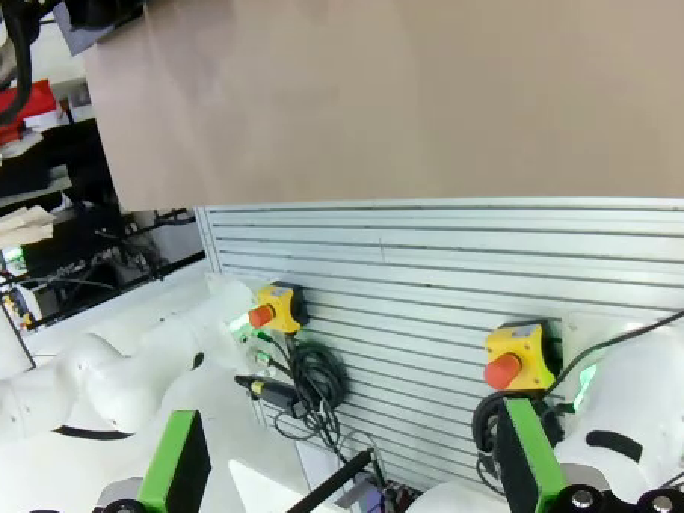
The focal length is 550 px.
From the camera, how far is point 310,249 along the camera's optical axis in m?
0.971

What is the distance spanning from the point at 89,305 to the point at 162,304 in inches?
7.57

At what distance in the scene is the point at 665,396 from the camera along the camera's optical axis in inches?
19.72

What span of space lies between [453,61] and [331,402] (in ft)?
2.389

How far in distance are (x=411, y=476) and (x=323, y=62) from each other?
770 mm

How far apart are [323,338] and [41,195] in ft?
4.813

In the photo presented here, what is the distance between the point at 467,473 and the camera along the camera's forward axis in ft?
2.919

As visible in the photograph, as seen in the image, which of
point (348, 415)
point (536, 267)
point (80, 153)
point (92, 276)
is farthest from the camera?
point (92, 276)

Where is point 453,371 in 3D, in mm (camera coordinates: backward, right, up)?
(-836, 175, -181)

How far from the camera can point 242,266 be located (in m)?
1.138

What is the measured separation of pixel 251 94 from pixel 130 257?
3.039 meters

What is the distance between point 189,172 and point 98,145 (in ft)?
4.824

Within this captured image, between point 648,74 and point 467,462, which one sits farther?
point 467,462

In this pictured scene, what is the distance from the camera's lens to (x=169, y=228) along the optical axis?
2.960m

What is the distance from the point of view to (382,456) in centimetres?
103.9

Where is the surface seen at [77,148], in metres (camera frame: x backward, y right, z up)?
(-2.025, -1.072, 0.440)

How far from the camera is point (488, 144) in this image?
512 millimetres

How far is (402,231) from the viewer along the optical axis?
80.8 cm

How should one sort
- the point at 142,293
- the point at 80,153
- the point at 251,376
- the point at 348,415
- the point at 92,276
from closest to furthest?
the point at 348,415, the point at 251,376, the point at 142,293, the point at 80,153, the point at 92,276

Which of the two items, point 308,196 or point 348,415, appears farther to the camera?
point 348,415

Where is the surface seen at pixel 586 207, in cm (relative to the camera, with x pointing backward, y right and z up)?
(-59.7, 28.6, 5.8)

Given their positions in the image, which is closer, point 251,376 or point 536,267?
point 536,267

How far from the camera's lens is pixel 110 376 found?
90.0 cm
